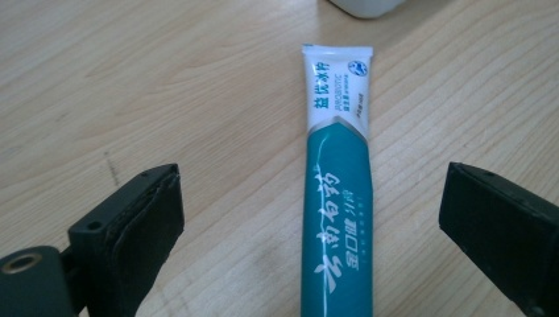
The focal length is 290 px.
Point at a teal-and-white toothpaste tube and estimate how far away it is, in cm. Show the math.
Position in the image: (336, 198)
Opposite edges: (305, 180), (371, 180)
Size in pixels = 371 - 305 = 66 px
True size: about 3.4 cm
Depth = focal length * true size / size in pixels = 290 * 3.4 / 66 = 14.9 cm
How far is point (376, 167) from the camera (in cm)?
16.3
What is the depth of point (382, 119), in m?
0.175
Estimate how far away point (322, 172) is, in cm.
14.2
